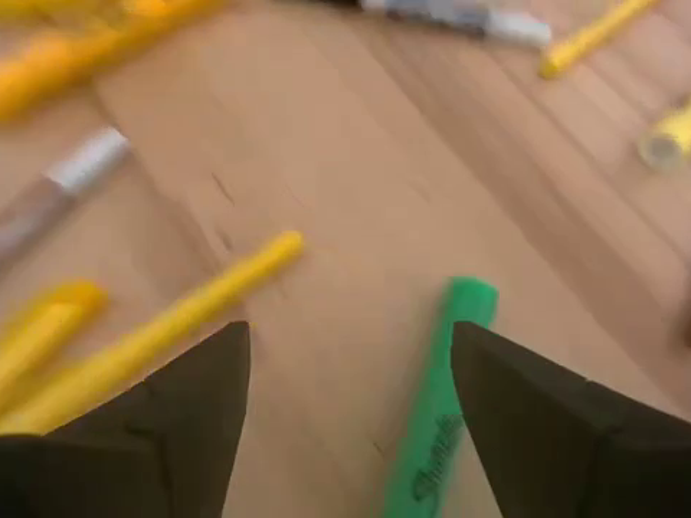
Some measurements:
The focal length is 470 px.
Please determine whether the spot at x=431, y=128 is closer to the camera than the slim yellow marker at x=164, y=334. nope
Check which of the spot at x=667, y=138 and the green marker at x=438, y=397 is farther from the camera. the spot at x=667, y=138
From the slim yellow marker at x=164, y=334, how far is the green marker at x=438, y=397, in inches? 3.7 inches
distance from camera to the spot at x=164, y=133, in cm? 18.5 centimetres
